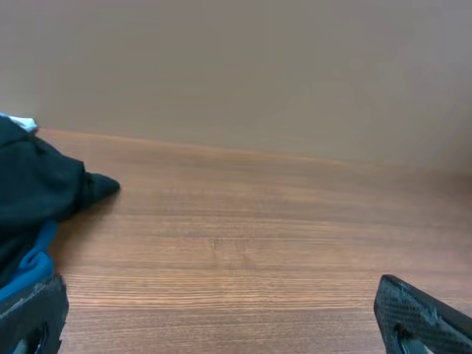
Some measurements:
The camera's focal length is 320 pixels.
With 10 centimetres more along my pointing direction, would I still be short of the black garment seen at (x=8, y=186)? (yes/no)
yes

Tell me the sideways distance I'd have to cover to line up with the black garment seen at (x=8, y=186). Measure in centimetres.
20.2 to the left

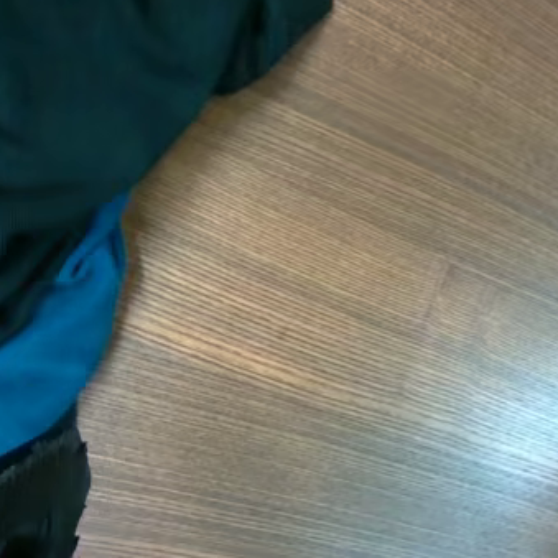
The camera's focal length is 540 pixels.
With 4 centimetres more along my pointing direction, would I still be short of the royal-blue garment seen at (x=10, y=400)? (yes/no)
yes

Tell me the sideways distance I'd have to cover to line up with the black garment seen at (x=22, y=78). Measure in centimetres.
11.1 to the left

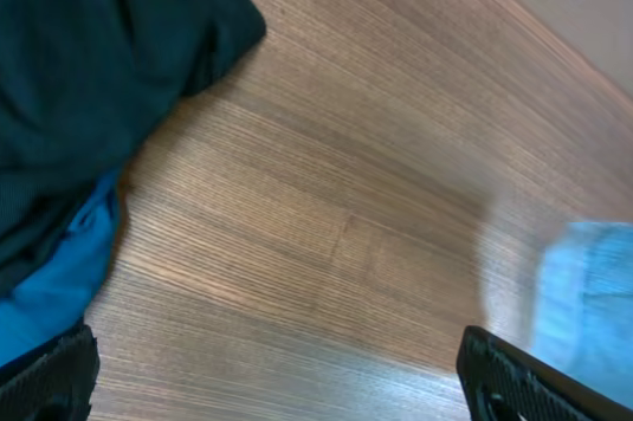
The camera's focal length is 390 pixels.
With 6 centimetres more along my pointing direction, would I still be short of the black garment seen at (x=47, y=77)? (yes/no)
yes

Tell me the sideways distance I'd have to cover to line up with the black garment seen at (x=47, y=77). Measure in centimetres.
11.1 to the left

